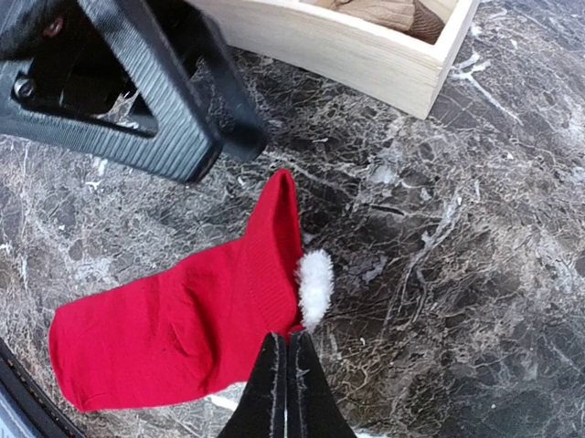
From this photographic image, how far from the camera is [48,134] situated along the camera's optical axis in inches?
2.83

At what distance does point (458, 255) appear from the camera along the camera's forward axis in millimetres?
141

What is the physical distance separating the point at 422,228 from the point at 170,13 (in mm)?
160

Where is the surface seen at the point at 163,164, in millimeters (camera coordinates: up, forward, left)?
(14, 76, 31)

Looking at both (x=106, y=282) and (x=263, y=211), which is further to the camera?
(x=106, y=282)

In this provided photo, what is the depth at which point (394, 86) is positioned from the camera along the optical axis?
5.75 inches

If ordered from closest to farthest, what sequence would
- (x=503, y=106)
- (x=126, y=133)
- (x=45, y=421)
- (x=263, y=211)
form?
(x=126, y=133), (x=263, y=211), (x=503, y=106), (x=45, y=421)

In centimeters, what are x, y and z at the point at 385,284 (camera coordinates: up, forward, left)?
(-3.2, 14.6, -5.0)

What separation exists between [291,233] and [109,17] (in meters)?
0.092

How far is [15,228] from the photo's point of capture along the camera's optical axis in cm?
22.2

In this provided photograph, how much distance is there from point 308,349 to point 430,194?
0.375ft

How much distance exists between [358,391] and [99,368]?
0.162 meters

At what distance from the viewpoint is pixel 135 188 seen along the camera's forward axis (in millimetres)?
192

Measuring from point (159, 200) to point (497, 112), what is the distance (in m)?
0.215

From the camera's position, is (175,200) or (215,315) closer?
(215,315)

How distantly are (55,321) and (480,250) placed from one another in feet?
0.934

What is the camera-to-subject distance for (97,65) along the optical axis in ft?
0.352

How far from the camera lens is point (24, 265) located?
20.8 cm

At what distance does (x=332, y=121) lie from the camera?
0.171m

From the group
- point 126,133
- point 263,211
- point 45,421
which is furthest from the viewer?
point 45,421

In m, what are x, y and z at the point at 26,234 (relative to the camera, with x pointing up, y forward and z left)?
(-0.013, 0.215, 0.229)

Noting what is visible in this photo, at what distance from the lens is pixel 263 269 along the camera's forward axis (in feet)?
0.341

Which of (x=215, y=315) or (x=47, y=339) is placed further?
(x=47, y=339)
